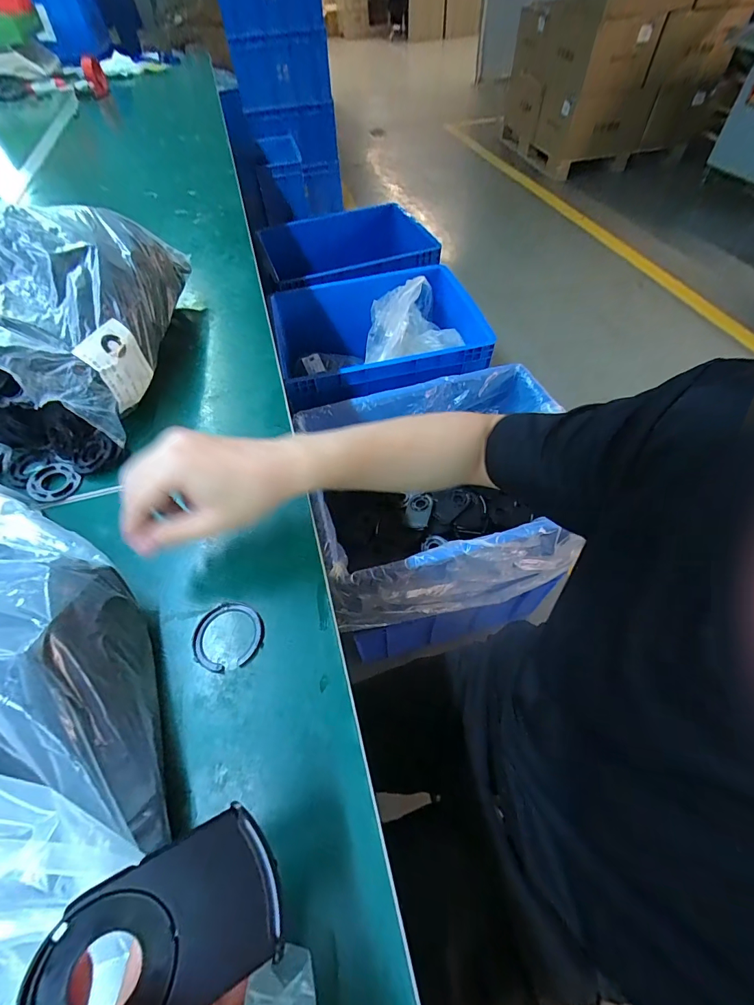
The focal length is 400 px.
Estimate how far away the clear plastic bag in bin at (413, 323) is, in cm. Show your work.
Endpoints: (364, 359), (462, 340)
Physical size: about 27.4 cm
Size in the image = sqrt((462 - 364)^2 + (359 - 340)^2) = 100 px
Depth = focal length * physical size / size in the image = 400 * 27.4 / 100 = 109.6 cm
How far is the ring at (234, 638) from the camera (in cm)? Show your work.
Endpoints: (192, 638), (264, 638)
Physical size: about 5.6 cm
Size in the image = 264 - 192 = 72 px
Depth = focal length * physical size / size in the image = 400 * 5.6 / 72 = 31.1 cm
